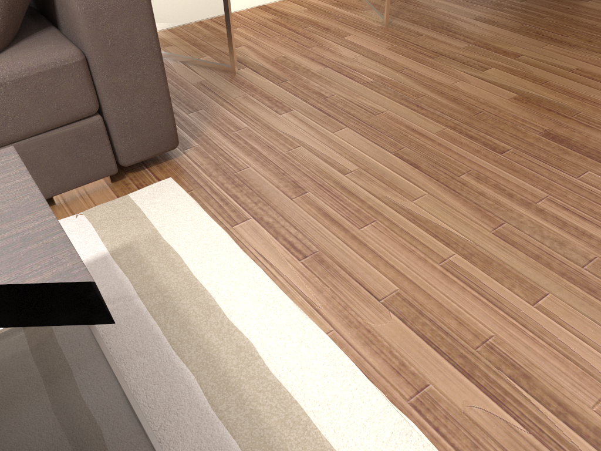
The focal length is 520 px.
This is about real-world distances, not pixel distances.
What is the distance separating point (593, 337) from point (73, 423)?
132 cm

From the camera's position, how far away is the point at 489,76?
8.96 feet

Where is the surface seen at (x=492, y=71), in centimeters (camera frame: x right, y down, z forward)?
(102, -82, 277)

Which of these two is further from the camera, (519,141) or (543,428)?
(519,141)

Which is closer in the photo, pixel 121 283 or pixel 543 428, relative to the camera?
pixel 543 428

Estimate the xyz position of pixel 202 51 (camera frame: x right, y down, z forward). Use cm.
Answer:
(-54, -96, 287)

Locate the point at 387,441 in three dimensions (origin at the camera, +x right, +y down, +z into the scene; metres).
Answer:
(0.20, 0.50, 1.21)

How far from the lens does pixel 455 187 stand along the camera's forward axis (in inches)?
78.2

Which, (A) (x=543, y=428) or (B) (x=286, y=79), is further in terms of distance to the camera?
(B) (x=286, y=79)

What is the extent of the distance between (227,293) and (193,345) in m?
0.20

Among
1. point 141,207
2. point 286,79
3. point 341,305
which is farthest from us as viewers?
point 286,79

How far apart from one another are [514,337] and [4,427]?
124 centimetres

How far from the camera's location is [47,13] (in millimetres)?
1985

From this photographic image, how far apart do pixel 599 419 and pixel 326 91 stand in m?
1.89

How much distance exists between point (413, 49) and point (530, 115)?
3.01ft

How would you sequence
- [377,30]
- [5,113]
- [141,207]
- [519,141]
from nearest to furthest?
[5,113] < [141,207] < [519,141] < [377,30]

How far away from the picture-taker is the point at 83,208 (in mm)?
1943

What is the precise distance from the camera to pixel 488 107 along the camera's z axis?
246 centimetres

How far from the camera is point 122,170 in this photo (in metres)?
2.13

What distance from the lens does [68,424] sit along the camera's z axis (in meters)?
0.98

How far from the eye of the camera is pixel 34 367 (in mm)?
1085

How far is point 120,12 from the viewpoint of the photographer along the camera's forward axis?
5.66ft

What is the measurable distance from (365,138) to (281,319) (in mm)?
1071
